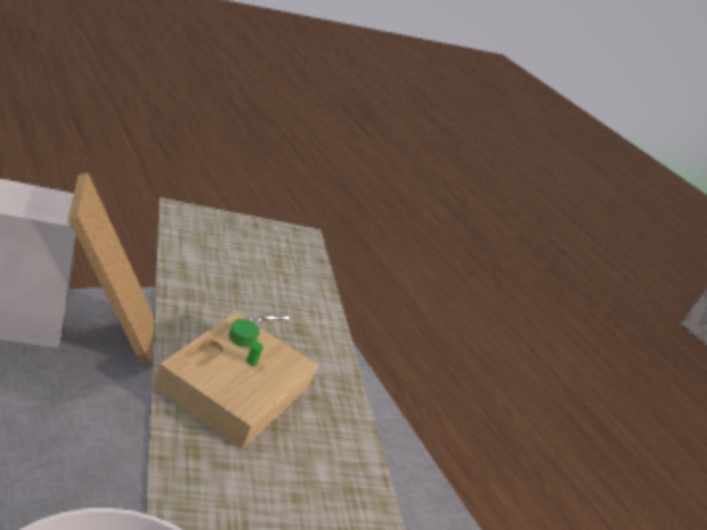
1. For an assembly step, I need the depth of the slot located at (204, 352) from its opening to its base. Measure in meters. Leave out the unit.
0.006
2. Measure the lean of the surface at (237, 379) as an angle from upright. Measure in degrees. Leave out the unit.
90
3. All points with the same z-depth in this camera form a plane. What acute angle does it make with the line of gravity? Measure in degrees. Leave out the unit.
29
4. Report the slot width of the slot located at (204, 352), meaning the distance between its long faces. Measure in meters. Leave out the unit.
0.022
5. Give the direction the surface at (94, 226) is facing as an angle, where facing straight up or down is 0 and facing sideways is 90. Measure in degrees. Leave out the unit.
61
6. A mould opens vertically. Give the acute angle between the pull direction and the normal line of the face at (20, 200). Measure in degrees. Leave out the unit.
0
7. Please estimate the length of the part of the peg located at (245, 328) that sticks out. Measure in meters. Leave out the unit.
0.012
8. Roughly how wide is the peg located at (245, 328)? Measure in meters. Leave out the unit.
0.027
